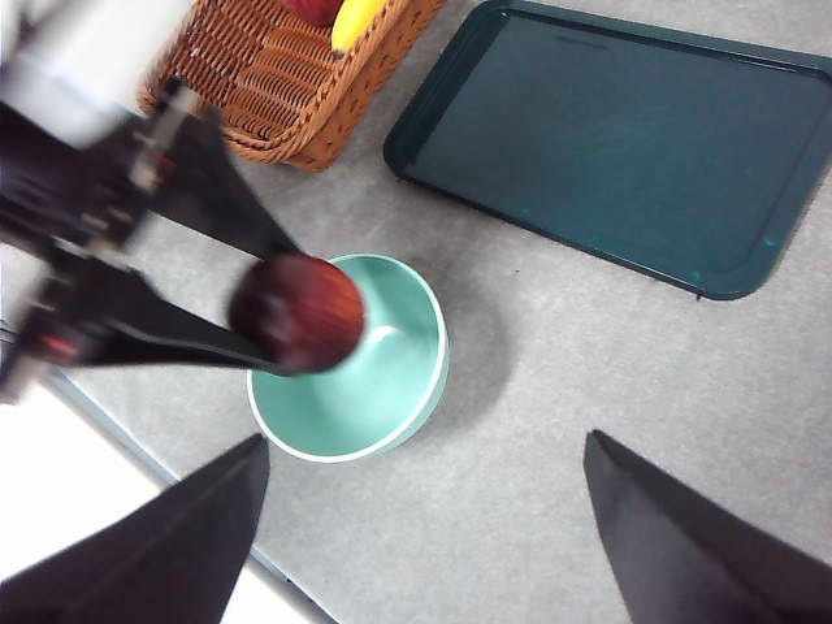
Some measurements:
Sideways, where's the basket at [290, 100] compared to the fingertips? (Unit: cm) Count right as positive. -11
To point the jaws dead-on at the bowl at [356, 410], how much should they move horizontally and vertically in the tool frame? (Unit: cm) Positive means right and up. -4, -12
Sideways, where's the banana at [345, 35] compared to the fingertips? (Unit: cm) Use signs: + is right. -6
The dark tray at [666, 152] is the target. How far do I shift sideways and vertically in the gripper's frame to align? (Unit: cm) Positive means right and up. 14, 3
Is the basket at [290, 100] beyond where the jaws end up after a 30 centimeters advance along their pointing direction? Yes.
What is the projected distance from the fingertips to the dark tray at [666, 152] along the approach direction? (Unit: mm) 262
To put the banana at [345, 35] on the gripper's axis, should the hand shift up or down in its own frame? up
